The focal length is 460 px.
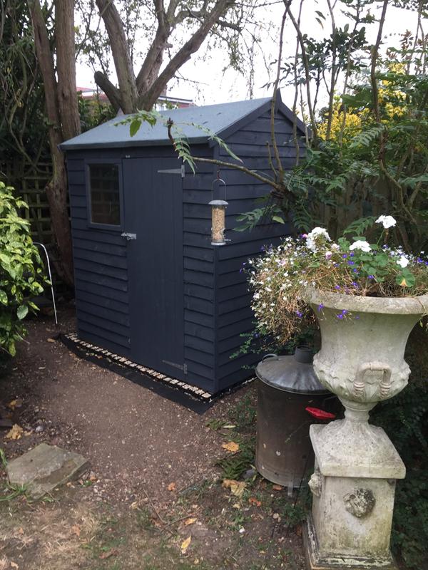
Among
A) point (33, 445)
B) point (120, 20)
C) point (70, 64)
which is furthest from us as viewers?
point (120, 20)

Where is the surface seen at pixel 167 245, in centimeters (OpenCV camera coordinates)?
(-40, -34, 395)

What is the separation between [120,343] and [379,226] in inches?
111

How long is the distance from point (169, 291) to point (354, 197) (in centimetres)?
172

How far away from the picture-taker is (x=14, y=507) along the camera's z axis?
105 inches

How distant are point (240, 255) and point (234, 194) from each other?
510 millimetres

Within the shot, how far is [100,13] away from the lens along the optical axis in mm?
6227

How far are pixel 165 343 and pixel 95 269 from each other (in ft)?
4.00

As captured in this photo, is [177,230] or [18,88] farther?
[18,88]

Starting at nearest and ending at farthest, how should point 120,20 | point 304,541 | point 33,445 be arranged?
point 304,541
point 33,445
point 120,20

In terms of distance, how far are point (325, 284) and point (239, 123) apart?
2.00m

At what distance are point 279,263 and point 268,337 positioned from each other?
2.04 m

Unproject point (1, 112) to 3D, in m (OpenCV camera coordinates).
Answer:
(-2.66, -2.16, 5.71)

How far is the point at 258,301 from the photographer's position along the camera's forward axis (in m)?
2.59

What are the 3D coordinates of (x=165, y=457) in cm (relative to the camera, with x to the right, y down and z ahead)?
(-33, 120, 318)

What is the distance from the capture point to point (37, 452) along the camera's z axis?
3.17 metres

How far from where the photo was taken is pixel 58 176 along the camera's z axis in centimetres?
573

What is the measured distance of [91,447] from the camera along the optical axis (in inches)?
129

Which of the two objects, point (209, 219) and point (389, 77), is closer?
point (389, 77)

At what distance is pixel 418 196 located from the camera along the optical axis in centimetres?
303

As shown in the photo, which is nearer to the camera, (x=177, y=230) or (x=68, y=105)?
(x=177, y=230)

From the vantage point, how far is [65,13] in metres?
5.23

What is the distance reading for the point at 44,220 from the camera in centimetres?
609
